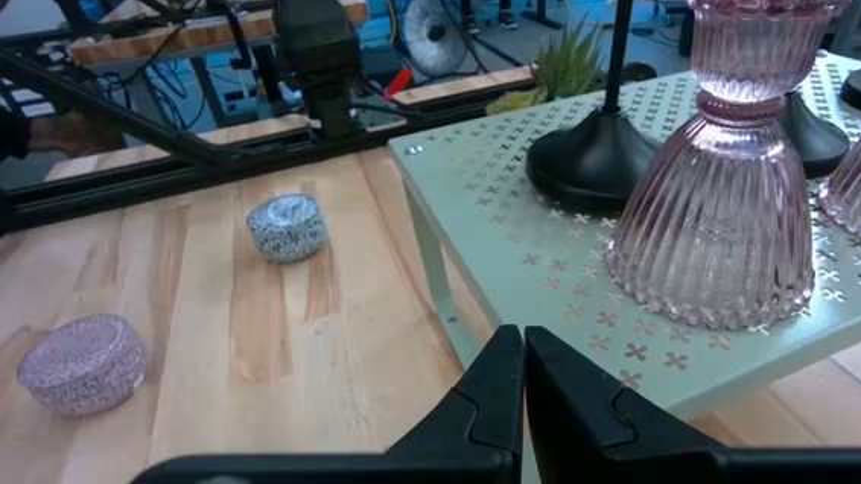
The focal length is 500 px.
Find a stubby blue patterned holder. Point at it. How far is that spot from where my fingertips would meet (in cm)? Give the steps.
Where the fingertips would meet: at (533, 353), depth ~ 10.9 cm
Stubby blue patterned holder: at (285, 222), depth ~ 41.5 cm
Forward = object depth - fingertip depth = 41.5 - 10.9 = 30.6 cm
Right of the fingertips ~ -17.9 cm
Down from the fingertips ~ -5.7 cm
Distance = sqrt(forward**2 + right**2 + down**2) = sqrt(30.6**2 + (-17.9)**2 + (-5.7)**2) = 35.9 cm
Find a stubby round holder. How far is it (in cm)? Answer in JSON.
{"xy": [82, 369], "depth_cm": 29.8}
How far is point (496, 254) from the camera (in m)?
0.195
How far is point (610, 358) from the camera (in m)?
0.149
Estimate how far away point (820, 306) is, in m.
0.158
